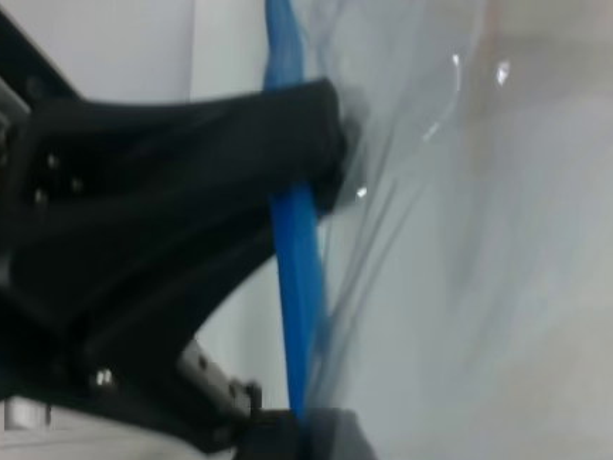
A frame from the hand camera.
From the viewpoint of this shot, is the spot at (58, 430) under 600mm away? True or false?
False.
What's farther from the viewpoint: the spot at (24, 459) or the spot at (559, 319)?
spot at (24, 459)
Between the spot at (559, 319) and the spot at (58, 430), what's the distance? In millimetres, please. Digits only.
1157
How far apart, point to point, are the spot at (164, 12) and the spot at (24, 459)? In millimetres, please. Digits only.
831
